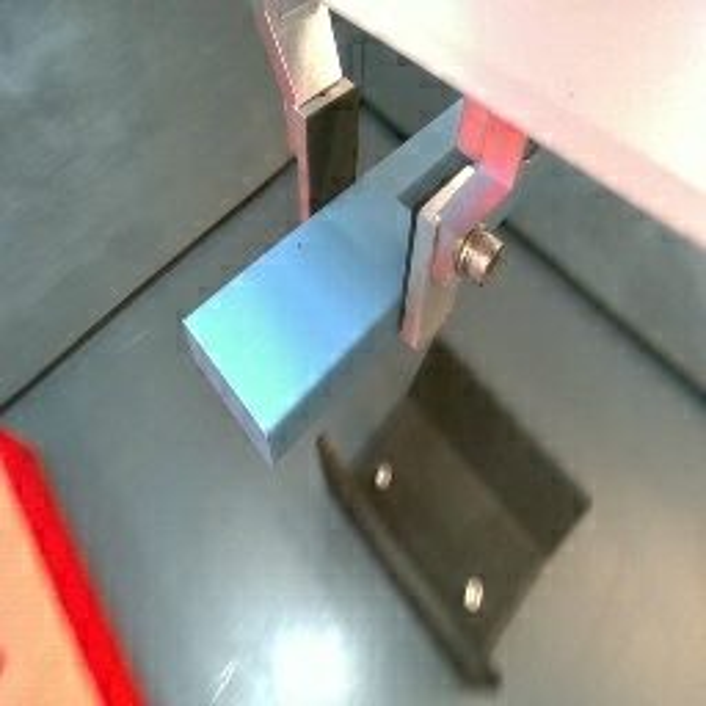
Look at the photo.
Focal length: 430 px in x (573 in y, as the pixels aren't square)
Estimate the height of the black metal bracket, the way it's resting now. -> 6.6 centimetres.
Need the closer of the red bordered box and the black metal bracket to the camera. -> The red bordered box.
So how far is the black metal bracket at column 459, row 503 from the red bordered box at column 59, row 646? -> 23.4 centimetres.
